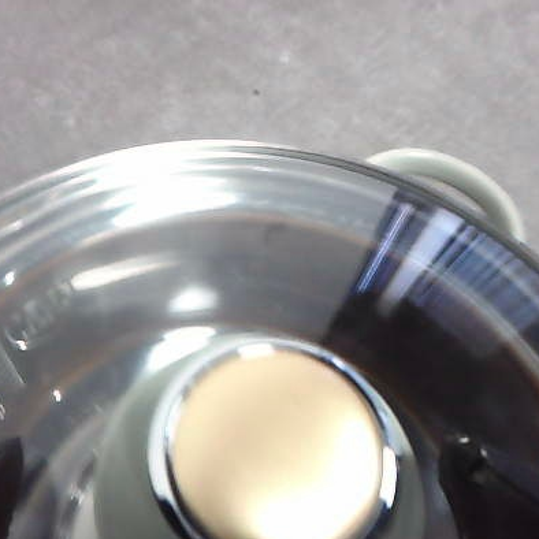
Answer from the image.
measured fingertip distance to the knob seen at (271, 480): 0.02 metres
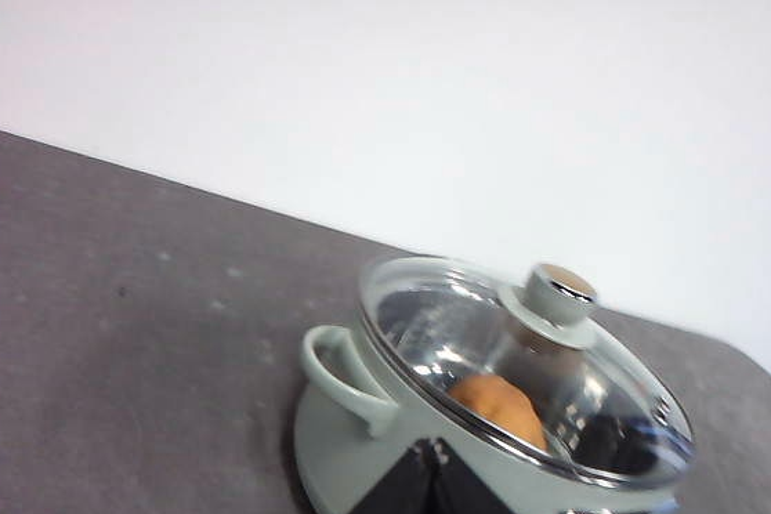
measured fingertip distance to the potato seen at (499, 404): 0.29 metres
